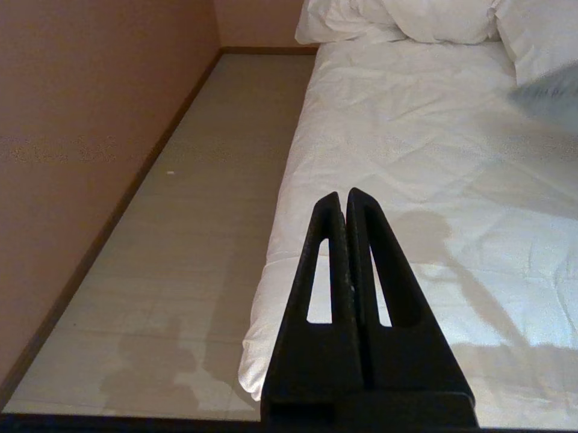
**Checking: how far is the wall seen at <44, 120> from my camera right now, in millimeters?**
1092 millimeters

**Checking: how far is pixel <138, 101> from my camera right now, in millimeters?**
1540 millimeters

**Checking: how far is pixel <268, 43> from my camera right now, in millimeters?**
2390 millimeters

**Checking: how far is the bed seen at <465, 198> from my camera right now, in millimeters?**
625 millimeters

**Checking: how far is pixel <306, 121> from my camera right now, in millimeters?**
852 millimeters

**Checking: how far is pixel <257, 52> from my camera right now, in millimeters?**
2337 millimeters

